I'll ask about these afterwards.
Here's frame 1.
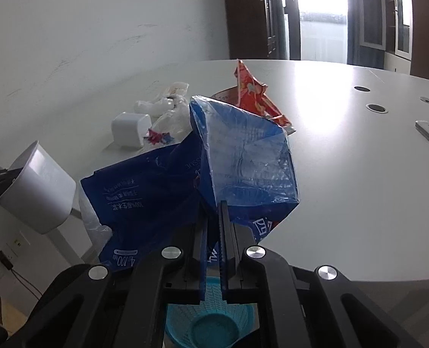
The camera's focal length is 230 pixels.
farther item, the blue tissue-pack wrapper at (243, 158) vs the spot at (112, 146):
spot at (112, 146)
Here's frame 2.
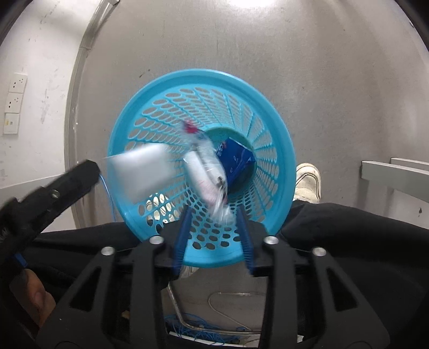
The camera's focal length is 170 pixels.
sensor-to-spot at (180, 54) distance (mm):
406
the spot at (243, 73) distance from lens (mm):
376
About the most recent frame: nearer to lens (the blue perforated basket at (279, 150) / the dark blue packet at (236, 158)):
blue perforated basket
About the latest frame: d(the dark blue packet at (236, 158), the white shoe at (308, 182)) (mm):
180
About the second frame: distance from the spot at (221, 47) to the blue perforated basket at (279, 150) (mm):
394
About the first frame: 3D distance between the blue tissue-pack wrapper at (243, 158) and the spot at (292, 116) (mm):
406
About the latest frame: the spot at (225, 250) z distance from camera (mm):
209
